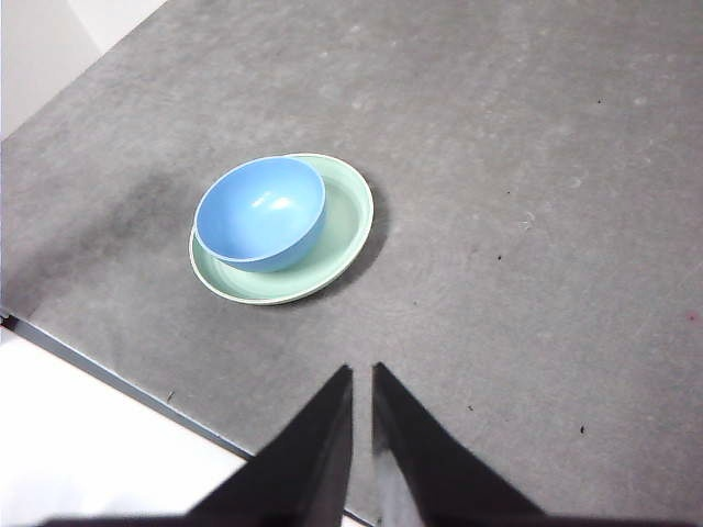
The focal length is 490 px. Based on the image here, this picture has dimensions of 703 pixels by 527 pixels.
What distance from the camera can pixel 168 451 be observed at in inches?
16.82

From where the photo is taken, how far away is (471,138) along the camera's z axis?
22.20 inches

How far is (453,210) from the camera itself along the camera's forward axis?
0.509 meters

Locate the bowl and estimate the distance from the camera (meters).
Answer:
[259,213], 0.541 meters

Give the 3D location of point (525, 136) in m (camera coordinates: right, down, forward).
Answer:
(0.182, -0.139, 0.548)

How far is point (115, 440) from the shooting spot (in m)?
0.443

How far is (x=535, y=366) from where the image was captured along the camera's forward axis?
403 mm

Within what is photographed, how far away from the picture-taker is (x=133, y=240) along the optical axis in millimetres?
583

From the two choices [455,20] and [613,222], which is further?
[455,20]

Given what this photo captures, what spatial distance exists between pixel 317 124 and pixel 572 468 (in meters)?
0.475

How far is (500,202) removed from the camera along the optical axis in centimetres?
50.3

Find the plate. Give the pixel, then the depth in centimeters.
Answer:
(348, 215), 51.9 centimeters

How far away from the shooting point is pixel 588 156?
515 mm

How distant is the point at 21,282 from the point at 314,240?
0.368 metres

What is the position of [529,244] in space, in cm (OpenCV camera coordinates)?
(16.0, -1.7, 46.9)

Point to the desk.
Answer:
[527, 220]

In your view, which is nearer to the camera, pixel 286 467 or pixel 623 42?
pixel 286 467

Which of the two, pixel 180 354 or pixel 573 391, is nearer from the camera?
pixel 573 391

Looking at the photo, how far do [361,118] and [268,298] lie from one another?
0.276m

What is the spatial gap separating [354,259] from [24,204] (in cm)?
47.7
